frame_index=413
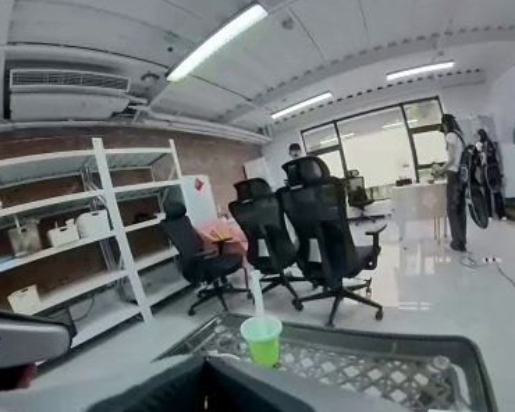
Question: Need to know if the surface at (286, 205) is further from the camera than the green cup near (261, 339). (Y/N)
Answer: Y.

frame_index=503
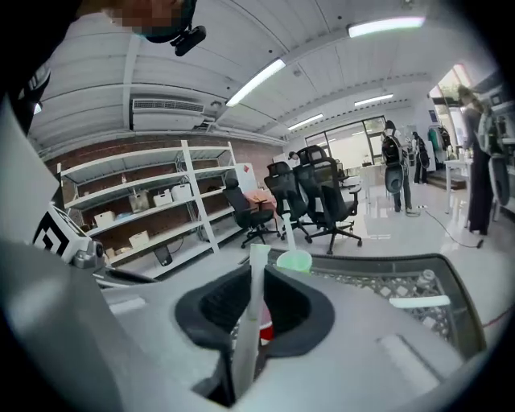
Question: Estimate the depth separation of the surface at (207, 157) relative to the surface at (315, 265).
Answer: 2.3 metres.

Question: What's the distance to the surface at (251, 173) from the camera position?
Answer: 2.9 metres.

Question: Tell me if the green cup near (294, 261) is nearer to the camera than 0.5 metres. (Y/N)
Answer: Y.

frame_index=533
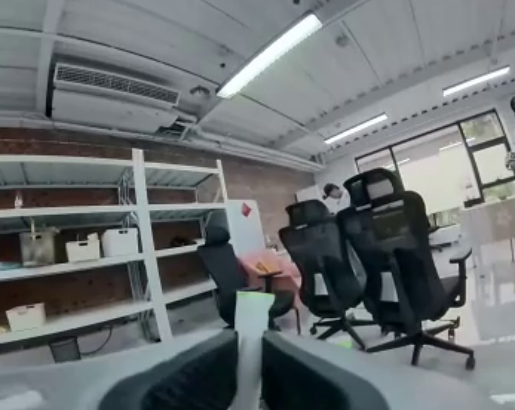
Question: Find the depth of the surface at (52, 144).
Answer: 1.9 metres.

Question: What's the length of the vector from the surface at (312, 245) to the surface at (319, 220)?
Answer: 0.2 metres.

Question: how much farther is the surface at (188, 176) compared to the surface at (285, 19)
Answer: 0.7 metres.

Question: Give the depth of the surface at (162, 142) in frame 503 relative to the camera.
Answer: 2.0 metres.

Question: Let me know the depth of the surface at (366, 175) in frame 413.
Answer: 4.8 metres.

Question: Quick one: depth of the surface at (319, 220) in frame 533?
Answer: 1.4 metres.

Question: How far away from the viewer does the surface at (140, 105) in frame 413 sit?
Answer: 2.6 metres.

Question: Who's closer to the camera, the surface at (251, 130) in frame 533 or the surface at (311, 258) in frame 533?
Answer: The surface at (311, 258) in frame 533.

